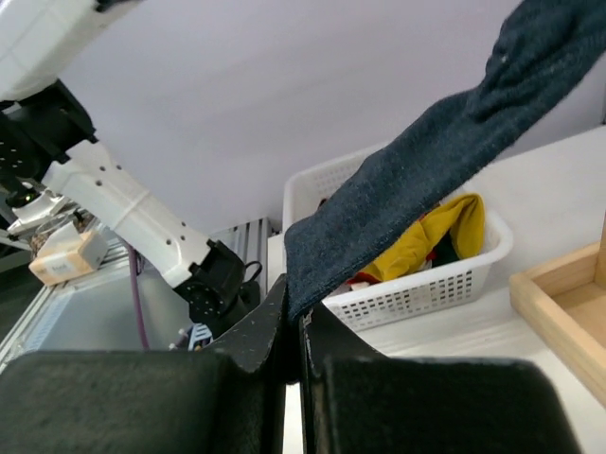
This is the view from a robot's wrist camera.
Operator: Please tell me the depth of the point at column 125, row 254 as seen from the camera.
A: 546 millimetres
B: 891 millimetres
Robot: B
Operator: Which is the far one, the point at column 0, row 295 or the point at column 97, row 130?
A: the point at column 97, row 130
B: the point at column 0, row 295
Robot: B
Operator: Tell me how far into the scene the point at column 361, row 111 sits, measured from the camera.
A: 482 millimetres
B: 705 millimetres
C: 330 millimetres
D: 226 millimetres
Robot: B
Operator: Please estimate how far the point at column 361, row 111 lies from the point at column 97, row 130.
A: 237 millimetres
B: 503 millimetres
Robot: B
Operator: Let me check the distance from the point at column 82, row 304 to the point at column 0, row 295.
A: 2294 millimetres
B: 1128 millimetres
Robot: A
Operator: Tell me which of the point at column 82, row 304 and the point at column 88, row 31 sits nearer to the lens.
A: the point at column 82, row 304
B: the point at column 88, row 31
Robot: B
